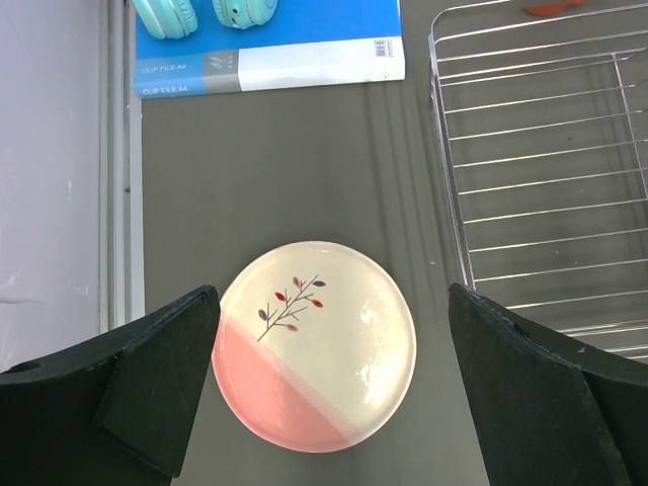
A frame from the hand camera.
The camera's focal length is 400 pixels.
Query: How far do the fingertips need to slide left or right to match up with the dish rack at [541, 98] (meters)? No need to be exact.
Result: Right: 0.23 meters
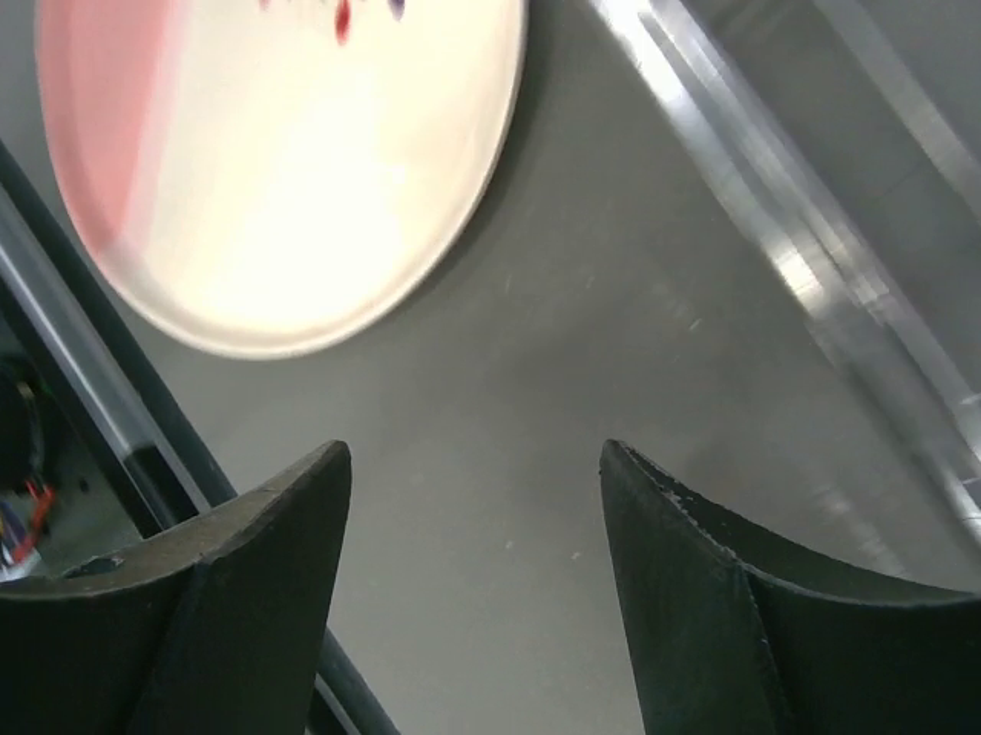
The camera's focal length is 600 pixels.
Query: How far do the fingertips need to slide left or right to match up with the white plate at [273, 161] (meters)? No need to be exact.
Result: Left: 0.07 meters
